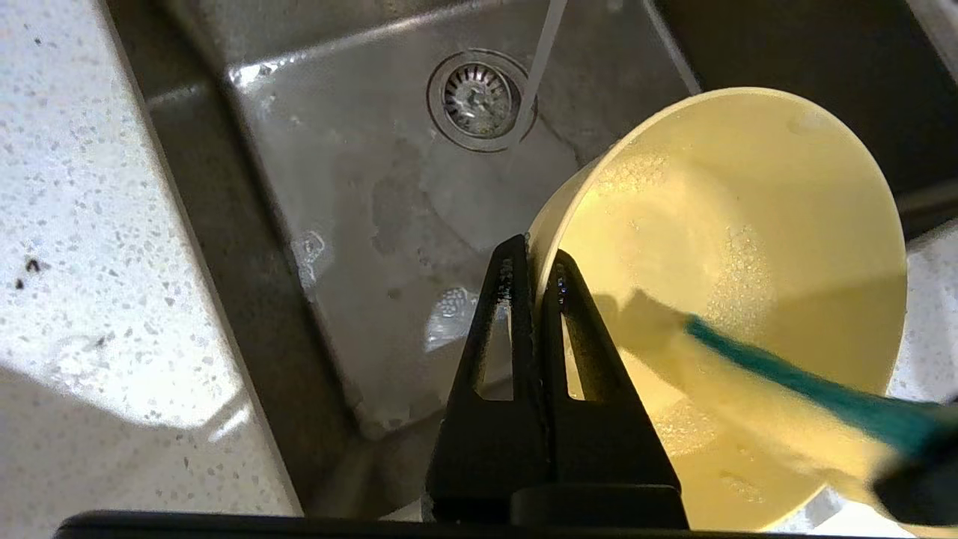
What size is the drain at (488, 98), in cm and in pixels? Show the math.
True size ≈ 10.4 cm
Edge pixels: (430, 115), (521, 90)
Size in the image = √((521 − 430)² + (115 − 90)²) = 94 px
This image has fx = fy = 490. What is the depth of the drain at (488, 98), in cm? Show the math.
Distance = focal length × true size ÷ size in the image = 490 × 10.4 ÷ 94 = 54.2 cm
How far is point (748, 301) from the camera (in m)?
0.18
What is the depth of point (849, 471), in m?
0.12
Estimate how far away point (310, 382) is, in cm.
34.4
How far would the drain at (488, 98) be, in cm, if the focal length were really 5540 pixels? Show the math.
Distance = focal length × true size ÷ size in the image = 5540 × 10.4 ÷ 94 = 612.9 cm
